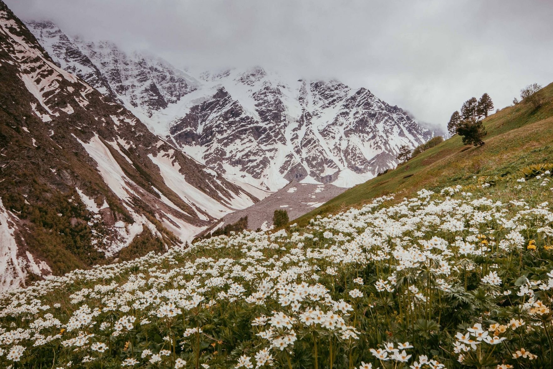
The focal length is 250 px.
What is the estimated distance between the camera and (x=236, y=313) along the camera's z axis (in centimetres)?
597

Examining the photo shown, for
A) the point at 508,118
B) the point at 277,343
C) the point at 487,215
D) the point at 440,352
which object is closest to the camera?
the point at 277,343

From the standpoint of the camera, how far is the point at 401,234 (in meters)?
8.92

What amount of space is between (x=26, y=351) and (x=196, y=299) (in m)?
5.55

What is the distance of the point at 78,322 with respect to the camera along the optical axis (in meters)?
5.74

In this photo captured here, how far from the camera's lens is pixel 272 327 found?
12.1 ft

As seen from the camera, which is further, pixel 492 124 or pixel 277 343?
pixel 492 124

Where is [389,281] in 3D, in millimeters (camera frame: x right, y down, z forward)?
(2540, 2175, 5836)

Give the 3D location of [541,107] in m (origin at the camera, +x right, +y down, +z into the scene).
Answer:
(44.71, -13.06, 44.08)

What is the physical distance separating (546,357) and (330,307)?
2.67 metres

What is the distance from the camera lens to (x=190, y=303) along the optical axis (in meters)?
5.30

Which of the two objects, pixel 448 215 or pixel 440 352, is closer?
pixel 440 352

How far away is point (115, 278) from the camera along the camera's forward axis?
14043 mm

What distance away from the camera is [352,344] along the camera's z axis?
367cm

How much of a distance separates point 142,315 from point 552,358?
8342 millimetres

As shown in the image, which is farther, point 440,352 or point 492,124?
point 492,124

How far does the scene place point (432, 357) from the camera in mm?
3829

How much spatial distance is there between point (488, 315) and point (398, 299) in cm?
132

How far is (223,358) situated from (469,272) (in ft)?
18.3

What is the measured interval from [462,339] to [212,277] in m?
7.03

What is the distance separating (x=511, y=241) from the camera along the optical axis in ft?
20.0

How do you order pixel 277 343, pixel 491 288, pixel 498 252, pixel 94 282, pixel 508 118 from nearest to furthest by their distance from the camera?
pixel 277 343 → pixel 491 288 → pixel 498 252 → pixel 94 282 → pixel 508 118

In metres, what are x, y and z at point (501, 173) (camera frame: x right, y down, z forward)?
(16.46, -0.78, 19.08)
